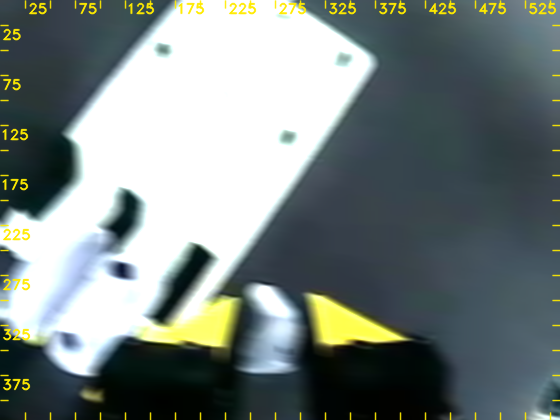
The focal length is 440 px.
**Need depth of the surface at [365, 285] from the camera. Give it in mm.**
330

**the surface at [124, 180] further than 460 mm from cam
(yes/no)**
No.

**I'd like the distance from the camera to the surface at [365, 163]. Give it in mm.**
336

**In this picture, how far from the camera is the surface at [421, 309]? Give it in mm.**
333

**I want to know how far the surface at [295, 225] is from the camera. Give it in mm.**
326

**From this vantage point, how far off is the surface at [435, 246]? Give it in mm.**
338

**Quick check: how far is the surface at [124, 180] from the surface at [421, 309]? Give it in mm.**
251

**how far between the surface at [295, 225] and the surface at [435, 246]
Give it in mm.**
116

